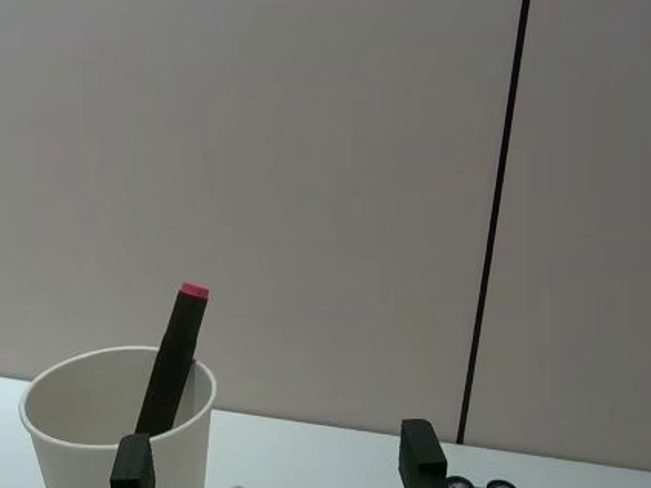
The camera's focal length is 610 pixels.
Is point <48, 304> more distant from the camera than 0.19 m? Yes.
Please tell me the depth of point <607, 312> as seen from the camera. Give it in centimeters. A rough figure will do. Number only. 40
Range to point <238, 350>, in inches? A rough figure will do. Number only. 17
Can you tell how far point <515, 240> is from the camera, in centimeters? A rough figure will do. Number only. 39
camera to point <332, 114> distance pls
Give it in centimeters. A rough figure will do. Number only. 38
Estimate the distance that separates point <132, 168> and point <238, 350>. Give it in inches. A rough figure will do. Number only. 6
